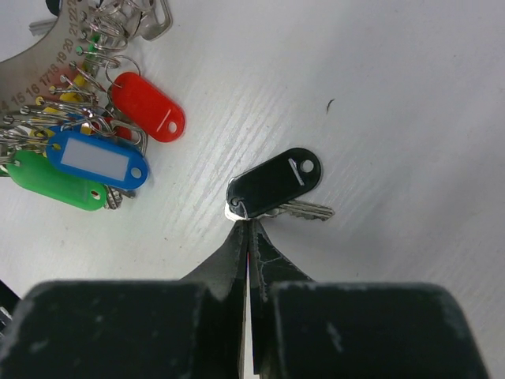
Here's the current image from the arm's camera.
Is my end effector aligned on the red tag near (136, 98) inside 1.5 inches?
=> Nope.
how far till the fingertips are even with the blue tag near (90, 158)
Use inches. Number only.
=> 1.0
is the black tag near (286, 177) left of the jaws
=> Nope.
How much does the wrist need to advance for the fingertips to be even with the black tag near (286, 177)? Use inches. Number only.
=> 0.6
